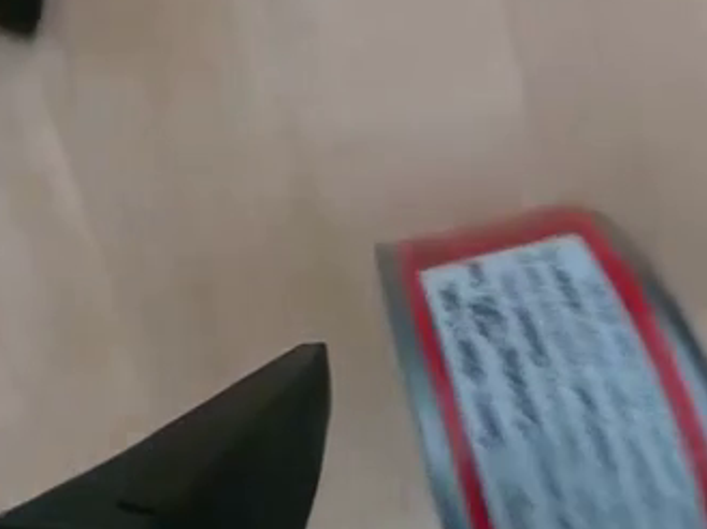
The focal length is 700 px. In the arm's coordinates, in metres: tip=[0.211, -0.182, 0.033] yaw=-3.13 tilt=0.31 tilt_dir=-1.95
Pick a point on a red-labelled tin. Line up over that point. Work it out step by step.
Red-labelled tin: pixel (579, 418)
Going straight down, the gripper lands at: (525, 373)
Offset right in the image ≈ -0.001 m
Offset up in the image ≈ 0.003 m
Image right, in the arm's axes = (cos(yaw), sin(yaw)) = (cos(-3.13), sin(-3.13)) = (-1.000, -0.012)
Image up, in the arm's axes = (-sin(yaw), cos(yaw)) = (0.012, -1.000)
Move = offset right · image right + offset up · image up = -0.001 · (-1.000, -0.012) + 0.003 · (0.012, -1.000) = (0.001, -0.003) m
New position = tip + move = (0.211, -0.182) + (0.001, -0.003) = (0.212, -0.185) m
Length of the move = √(0.001² + (-0.003)²) = 0.003 m
Lined up before moving (within 0.02 m)? 0.003 < 0.02, so yes
